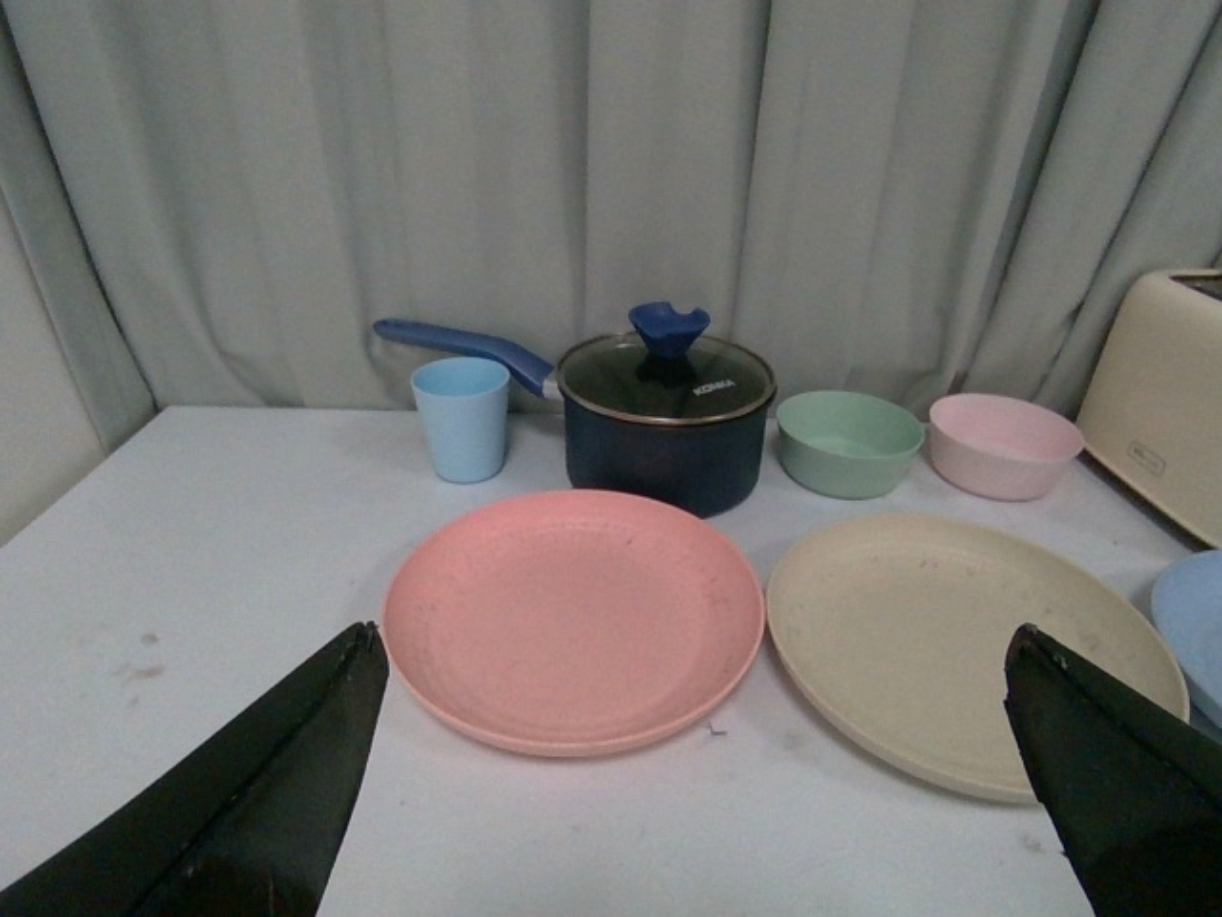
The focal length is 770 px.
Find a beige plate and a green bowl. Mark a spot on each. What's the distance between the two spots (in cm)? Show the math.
Beige plate: at (898, 612), depth: about 48.3 cm
Green bowl: at (846, 425), depth: about 67.7 cm
Difference across the image: about 13.3 cm
Depth difference = 67.7 - 48.3 = 19.4 cm
Straight-line distance = sqrt(difference across the image^2 + depth difference^2) = sqrt(13.3^2 + 19.4^2) = 23.5 cm
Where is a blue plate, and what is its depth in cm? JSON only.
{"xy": [1186, 602], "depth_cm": 49.4}
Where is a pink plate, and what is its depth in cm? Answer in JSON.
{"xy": [566, 621], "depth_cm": 47.5}
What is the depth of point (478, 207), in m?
0.593
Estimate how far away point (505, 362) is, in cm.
62.7
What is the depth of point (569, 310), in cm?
65.1
